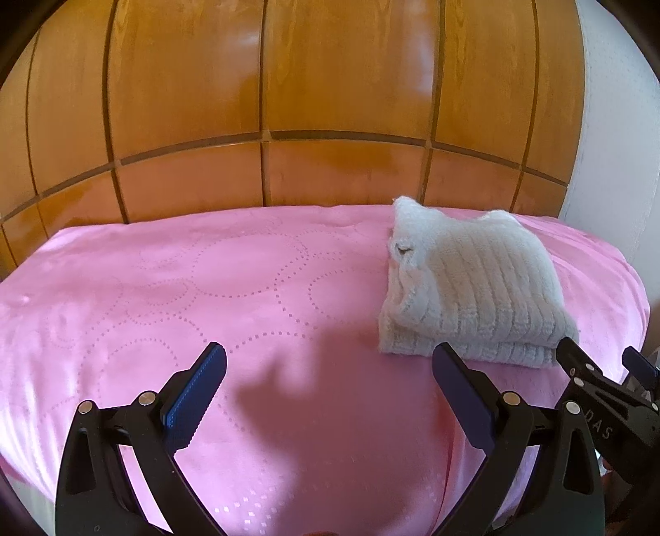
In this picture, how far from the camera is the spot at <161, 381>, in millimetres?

170 millimetres, roughly.

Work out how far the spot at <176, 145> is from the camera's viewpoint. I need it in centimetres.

It's 42.3 centimetres away.

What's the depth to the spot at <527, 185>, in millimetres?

The camera is 594 millimetres from the spot at <527, 185>.

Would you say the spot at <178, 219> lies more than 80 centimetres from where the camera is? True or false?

false

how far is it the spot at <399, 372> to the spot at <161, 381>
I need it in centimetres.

Straight line: 20.4 centimetres.

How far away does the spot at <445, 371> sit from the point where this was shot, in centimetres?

Looks like 9.4 centimetres.

